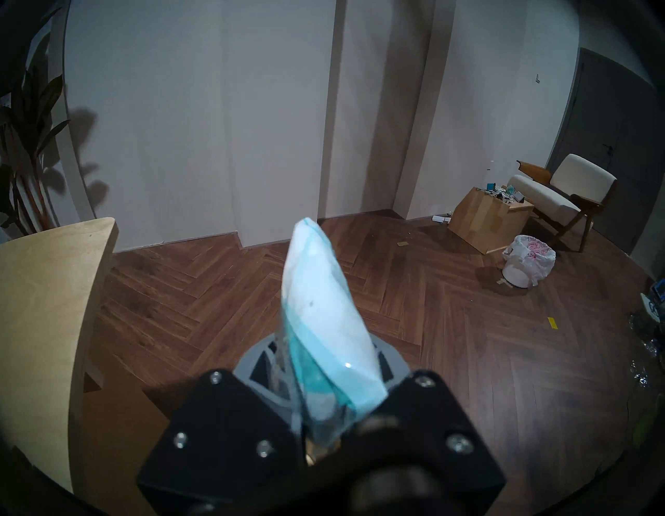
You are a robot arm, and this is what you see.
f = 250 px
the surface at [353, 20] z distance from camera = 1.21 m.
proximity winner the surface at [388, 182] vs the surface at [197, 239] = The surface at [197, 239].
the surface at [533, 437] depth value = 0.74 m.
